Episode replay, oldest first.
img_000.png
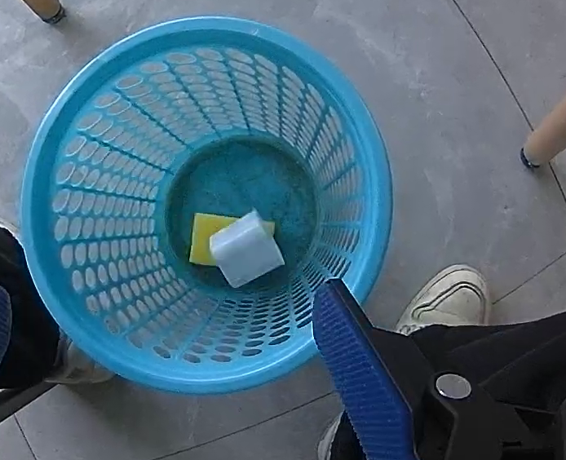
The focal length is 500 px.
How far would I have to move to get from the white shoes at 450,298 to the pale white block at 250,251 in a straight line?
226 mm

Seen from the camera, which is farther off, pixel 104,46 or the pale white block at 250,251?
pixel 104,46

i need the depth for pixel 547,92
573 mm

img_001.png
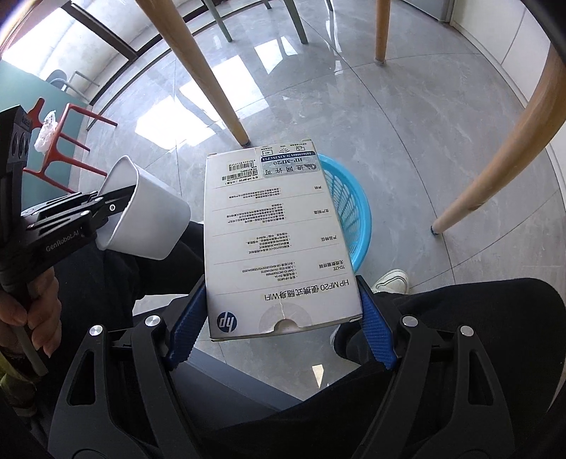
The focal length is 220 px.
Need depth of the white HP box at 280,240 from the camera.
115 mm

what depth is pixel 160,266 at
340 mm

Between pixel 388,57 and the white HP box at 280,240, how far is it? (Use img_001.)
953 mm

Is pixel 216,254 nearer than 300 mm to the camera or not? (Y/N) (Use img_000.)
N

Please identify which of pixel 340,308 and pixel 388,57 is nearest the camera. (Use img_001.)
pixel 340,308

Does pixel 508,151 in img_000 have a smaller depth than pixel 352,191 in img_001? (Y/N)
N

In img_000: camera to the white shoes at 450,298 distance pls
529 mm

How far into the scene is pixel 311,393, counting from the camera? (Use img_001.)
541 mm

